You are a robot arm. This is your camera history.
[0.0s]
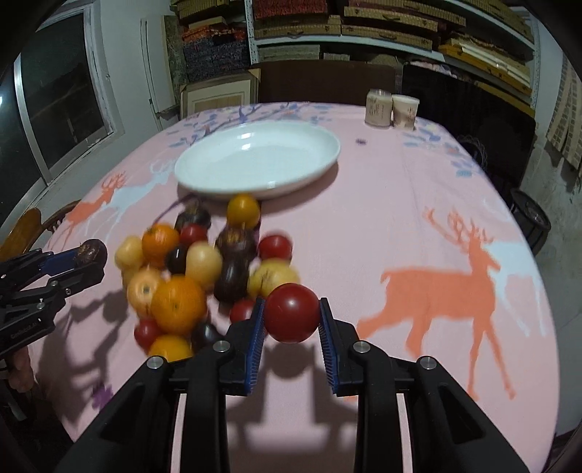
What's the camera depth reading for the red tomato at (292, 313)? 10.3 centimetres from the camera.
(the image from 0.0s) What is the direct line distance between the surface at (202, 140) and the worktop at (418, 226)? They're about 38.3 centimetres apart.
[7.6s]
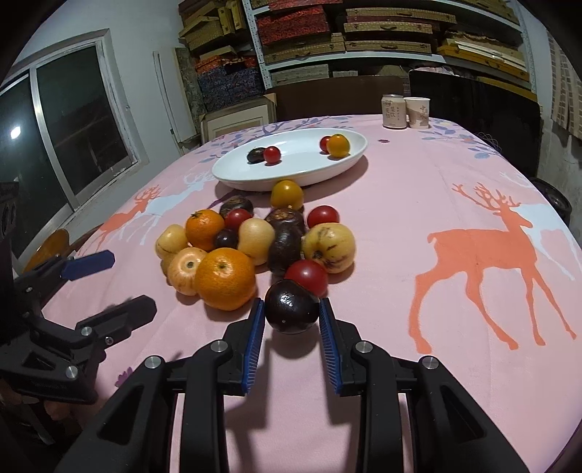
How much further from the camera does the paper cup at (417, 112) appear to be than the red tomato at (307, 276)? The paper cup at (417, 112) is farther by 27.5 centimetres.
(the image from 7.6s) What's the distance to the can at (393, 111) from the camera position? It's about 44.1 centimetres away.
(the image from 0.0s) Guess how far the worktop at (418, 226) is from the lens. Close to 23.4 centimetres.
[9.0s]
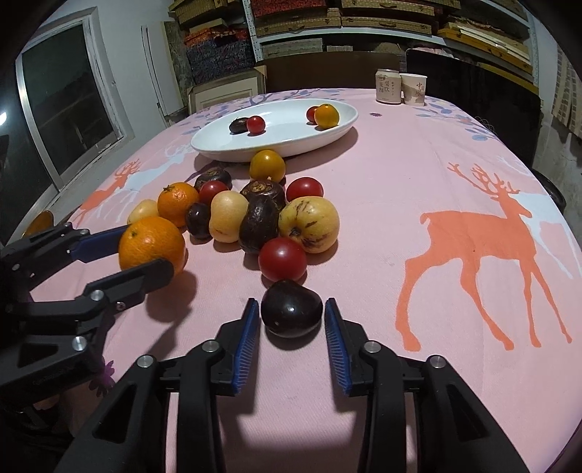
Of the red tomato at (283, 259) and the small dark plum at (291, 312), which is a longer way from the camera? I think the red tomato.
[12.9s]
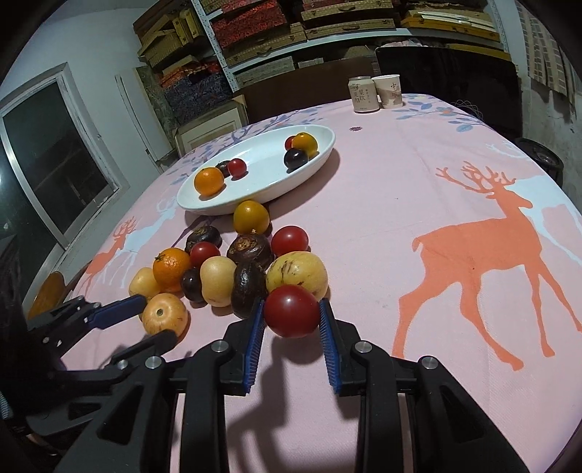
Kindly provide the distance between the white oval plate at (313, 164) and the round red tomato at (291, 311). It comes to 17.7 centimetres.
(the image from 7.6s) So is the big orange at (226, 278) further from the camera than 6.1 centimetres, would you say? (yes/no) Yes
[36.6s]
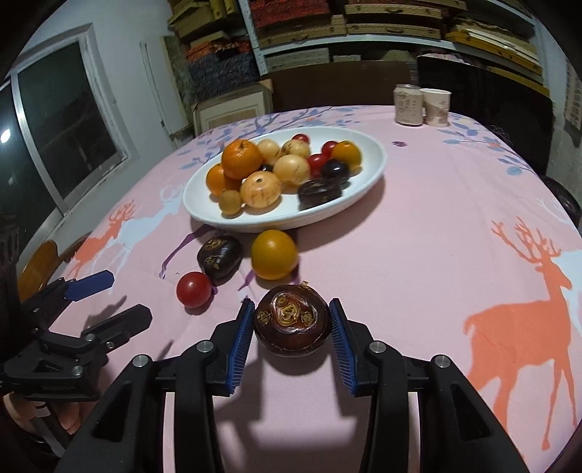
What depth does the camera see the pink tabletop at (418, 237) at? Close to 17.8 centimetres.
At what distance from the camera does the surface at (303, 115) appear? Estimated at 52.3 centimetres.
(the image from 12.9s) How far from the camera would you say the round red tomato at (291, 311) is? Depth: 10.7 centimetres.
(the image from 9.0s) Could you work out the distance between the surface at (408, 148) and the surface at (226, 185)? ~23.8 centimetres
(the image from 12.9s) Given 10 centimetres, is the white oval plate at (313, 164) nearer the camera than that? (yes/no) No
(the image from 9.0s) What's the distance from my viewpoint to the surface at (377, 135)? Its depth is about 28.9 centimetres.
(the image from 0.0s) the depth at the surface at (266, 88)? 115.9 centimetres or so.
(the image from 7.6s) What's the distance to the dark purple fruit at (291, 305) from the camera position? Depth: 11.1 centimetres.
